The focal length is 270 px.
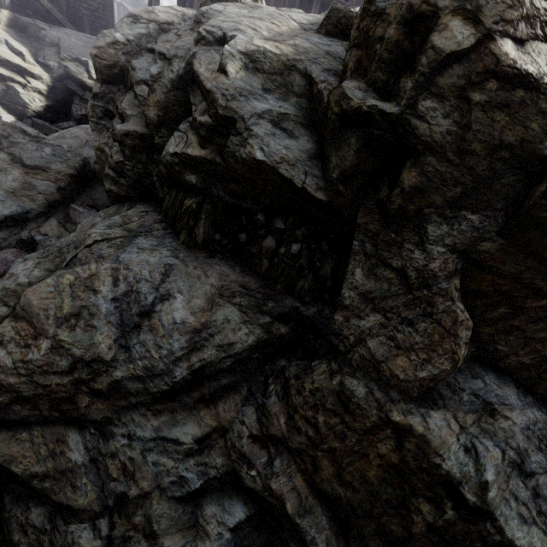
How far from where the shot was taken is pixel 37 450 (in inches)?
102

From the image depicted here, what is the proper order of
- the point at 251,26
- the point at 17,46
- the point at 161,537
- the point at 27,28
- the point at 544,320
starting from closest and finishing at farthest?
the point at 161,537, the point at 544,320, the point at 251,26, the point at 17,46, the point at 27,28

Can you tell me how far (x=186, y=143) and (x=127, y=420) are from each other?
3.34 m

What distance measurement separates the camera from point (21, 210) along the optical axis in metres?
6.12

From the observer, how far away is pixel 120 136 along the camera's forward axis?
454cm

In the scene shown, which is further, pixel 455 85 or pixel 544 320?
pixel 544 320

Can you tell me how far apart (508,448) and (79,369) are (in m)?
3.77

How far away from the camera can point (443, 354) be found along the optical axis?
91.6 inches

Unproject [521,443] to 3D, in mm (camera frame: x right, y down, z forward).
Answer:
(2005, 1370, 2209)

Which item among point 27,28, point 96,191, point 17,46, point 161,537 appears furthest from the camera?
point 27,28

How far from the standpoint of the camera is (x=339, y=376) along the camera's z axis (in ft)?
8.46

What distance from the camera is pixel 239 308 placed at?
3.12 m

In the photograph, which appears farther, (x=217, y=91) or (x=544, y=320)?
(x=217, y=91)

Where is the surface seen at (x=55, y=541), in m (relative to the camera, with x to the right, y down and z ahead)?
(-1.99, 2.46, 2.51)

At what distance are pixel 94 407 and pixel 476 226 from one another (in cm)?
389

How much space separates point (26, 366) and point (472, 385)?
4.24 meters

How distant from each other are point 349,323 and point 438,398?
38.6 inches

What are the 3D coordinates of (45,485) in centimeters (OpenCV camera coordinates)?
(-212, 197, 254)

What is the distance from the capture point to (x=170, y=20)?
5293 mm

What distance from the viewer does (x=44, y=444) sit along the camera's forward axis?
2.61m

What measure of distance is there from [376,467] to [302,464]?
2.36 feet

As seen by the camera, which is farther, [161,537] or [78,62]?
[78,62]

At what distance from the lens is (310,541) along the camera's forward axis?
2385 millimetres
